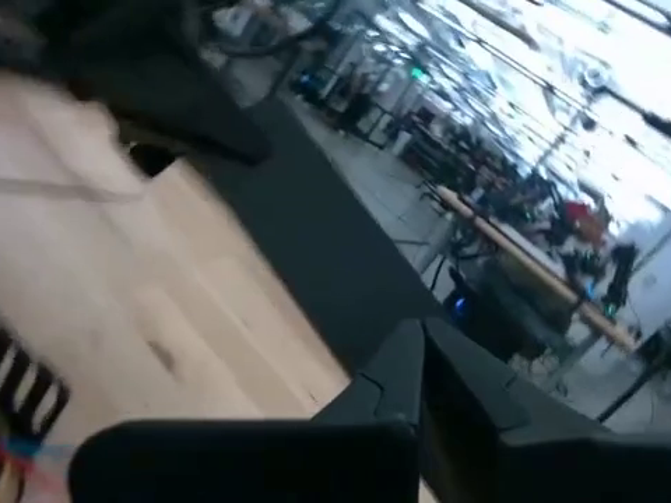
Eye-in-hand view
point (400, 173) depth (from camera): 3.91 m
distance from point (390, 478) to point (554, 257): 2.95 m
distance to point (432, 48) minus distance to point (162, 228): 3.33 m
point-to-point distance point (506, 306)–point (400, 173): 1.79 m
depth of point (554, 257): 2.66 m
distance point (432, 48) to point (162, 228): 3.88 m
